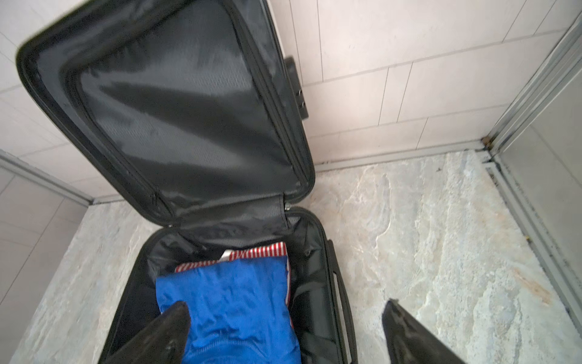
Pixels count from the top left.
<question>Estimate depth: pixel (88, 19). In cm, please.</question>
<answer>Roughly 23.7 cm from the viewpoint.</answer>
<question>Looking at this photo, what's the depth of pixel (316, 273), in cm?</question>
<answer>It's 33.7 cm away.</answer>
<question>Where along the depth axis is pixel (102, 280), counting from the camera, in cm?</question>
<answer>That's 53.8 cm.</answer>
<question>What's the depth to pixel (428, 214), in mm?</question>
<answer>Looks like 409 mm.</answer>
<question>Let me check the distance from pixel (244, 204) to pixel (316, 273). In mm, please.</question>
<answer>roughly 177 mm</answer>
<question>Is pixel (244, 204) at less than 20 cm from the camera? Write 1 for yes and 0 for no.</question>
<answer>0</answer>
